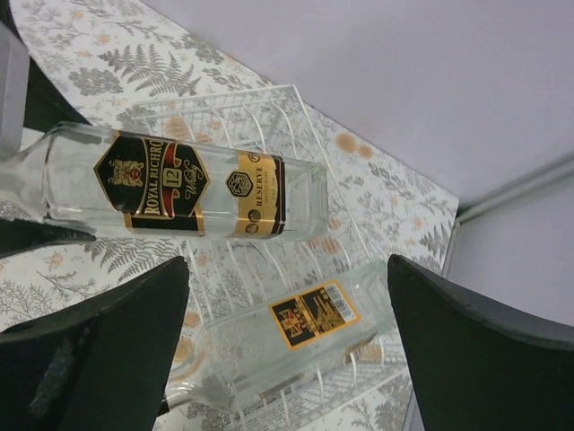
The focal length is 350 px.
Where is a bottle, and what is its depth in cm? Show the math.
Pixel: (99, 181)
Opposite edges: (157, 235), (172, 139)
Size in the image = √((172 − 157)² + (235 − 139)²) = 97 px
Physical size ≈ 6.5 cm
Depth = focal length × physical size ÷ size in the image = 350 × 6.5 ÷ 97 = 23.5 cm
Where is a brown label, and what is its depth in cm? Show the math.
Pixel: (154, 180)
Opposite edges: (97, 176), (206, 188)
Size in the image = √((206 − 97)² + (188 − 176)²) = 110 px
Physical size ≈ 6.6 cm
Depth = focal length × physical size ÷ size in the image = 350 × 6.6 ÷ 110 = 21.0 cm
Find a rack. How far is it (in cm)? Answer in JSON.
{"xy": [265, 120], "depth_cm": 60.5}
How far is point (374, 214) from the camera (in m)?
0.608
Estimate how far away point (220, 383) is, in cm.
26.9
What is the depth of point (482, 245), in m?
0.617
